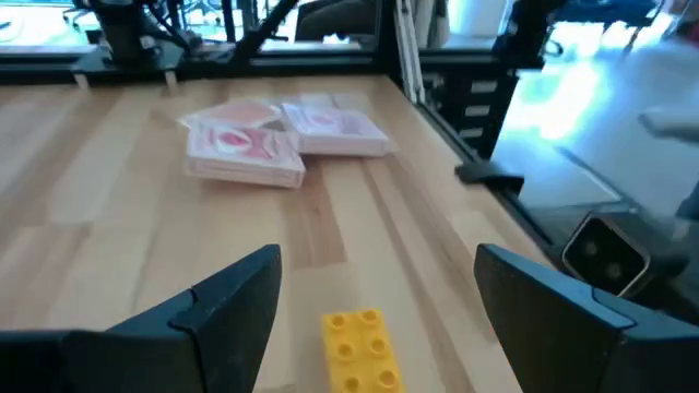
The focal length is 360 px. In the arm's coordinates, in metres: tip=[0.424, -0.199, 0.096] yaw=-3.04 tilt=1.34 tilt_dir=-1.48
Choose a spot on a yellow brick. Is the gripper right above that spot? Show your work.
Yellow brick: at (360, 358)
Where the gripper would land: below the image
Offset right in the image ≈ -0.003 m
Offset up in the image ≈ 0.014 m
Image right, in the arm's axes = (cos(yaw), sin(yaw)) = (cos(-3.04), sin(-3.04)) = (-0.995, -0.101)
Image up, in the arm's axes = (-sin(yaw), cos(yaw)) = (0.101, -0.995)
Move = offset right * image right + offset up * image up = -0.003 * (-0.995, -0.101) + 0.014 * (0.101, -0.995) = (0.004, -0.014) m
New position = tip + move = (0.424, -0.199) + (0.004, -0.014) = (0.428, -0.213) m
Distance to move = sqrt(0.004^2 + (-0.014)^2) = 0.015 m
Lined up (within 0.02 m)? 0.015 < 0.02, so yes
